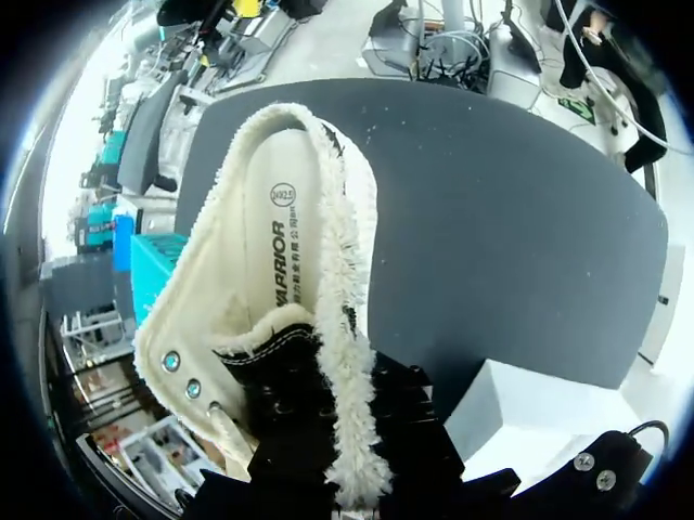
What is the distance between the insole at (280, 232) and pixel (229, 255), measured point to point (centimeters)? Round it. About 3 centimeters.
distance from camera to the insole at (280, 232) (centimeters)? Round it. About 10 centimeters.
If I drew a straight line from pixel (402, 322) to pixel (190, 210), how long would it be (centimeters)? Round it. About 57 centimeters.
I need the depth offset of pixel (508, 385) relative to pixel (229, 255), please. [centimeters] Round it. About 11 centimeters.
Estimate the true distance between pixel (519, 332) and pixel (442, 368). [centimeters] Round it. About 13 centimeters.
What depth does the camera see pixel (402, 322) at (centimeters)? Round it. About 31 centimeters.
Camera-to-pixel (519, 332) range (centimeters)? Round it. About 25 centimeters.
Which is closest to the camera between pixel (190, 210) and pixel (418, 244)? Pixel (418, 244).
